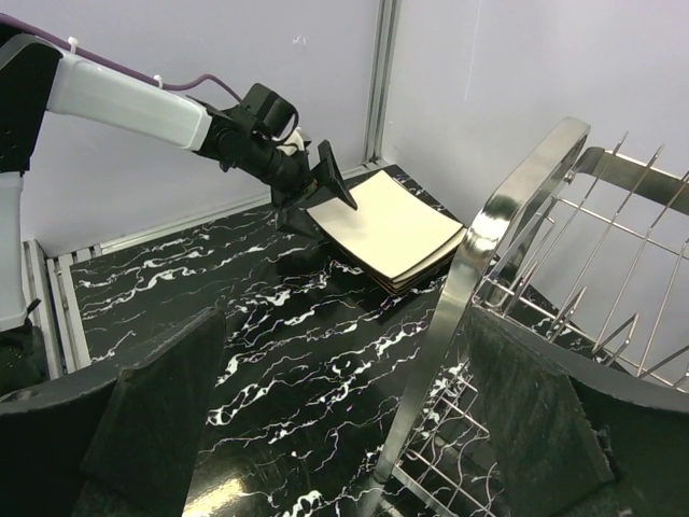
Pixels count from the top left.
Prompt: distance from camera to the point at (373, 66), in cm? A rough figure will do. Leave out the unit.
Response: 88

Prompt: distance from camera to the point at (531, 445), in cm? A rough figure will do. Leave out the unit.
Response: 10

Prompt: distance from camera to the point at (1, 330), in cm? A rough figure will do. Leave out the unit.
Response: 46

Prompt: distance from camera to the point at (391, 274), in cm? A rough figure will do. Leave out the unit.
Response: 69

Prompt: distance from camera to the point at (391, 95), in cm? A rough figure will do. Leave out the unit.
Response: 92

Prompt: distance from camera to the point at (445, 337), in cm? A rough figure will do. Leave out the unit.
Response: 30

